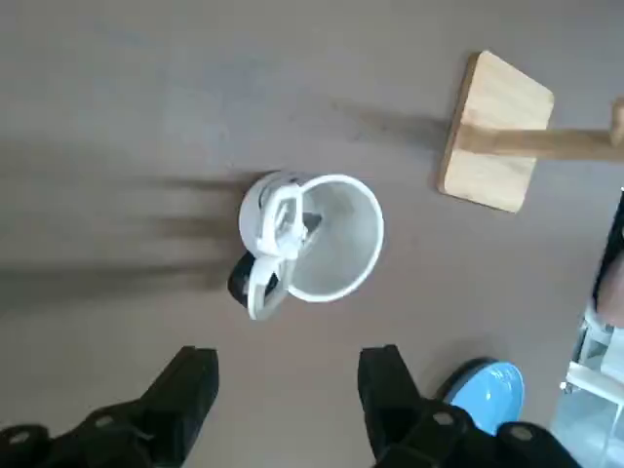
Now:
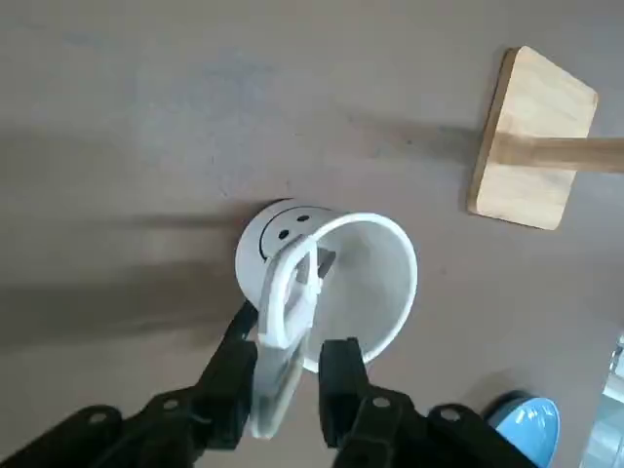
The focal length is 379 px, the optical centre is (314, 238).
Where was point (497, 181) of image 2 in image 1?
[463, 166]
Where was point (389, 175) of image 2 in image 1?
[367, 156]
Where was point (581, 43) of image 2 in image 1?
[540, 49]
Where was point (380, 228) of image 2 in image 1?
[353, 189]
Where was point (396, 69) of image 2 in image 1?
[374, 67]
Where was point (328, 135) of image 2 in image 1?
[315, 119]
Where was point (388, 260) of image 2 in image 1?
[360, 219]
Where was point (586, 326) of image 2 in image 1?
[549, 303]
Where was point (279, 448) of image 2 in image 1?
[270, 384]
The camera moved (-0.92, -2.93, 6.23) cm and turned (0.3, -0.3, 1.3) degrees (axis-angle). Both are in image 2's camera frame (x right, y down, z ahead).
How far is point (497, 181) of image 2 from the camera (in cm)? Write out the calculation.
Same point in image 1: (463, 166)
Lens distortion: small
Without the rotation = (463, 166) rotated by (-0.3, 0.3, -1.3) degrees = (463, 165)
Parallax in x = 463 - 497 = -34 px
Pixels from centre = 463 - 314 = 149 px
Depth = (focal length * move right - pixels from centre * move ahead) / parallax = (379 * (-0.92) - 149 * 6.23) / (-34) = (-348.68 - 928.27) / (-34) = -1276.95 / (-34) = 37.6 cm
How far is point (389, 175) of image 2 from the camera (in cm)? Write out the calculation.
Same point in image 1: (367, 156)
Lens distortion: small
Without the rotation = (367, 156) rotated by (-0.3, 0.3, -1.3) degrees = (367, 157)
Parallax in x = 367 - 389 = -22 px
Pixels from centre = 367 - 314 = 53 px
Depth = (focal length * move right - pixels from centre * move ahead) / parallax = (379 * (-0.92) - 53 * 6.23) / (-22) = (-348.68 - 330.19) / (-22) = -678.87 / (-22) = 30.9 cm
